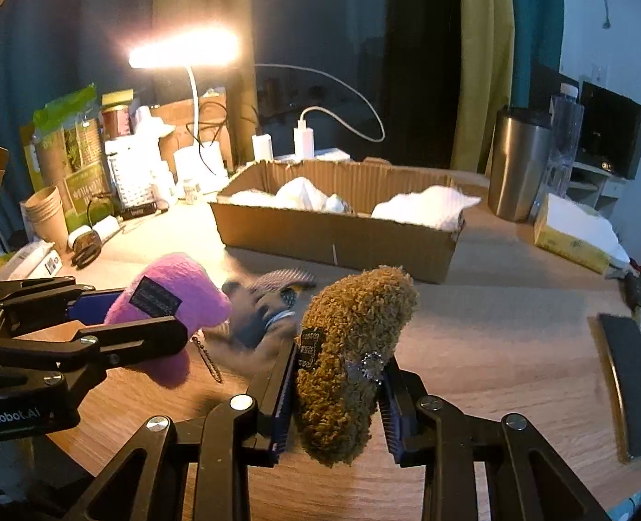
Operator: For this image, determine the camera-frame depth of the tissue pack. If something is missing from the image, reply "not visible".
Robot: 25.0 centimeters from the camera.
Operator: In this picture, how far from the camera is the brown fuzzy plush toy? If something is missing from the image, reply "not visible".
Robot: It's roughly 8.6 centimeters from the lens.
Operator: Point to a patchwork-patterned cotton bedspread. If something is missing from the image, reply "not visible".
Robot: not visible
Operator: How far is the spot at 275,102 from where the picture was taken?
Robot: That's 70.9 centimeters.
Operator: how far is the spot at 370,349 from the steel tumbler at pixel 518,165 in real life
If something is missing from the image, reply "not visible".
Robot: Best guess: 36.7 centimeters.
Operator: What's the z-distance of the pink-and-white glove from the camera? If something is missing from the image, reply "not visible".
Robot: not visible
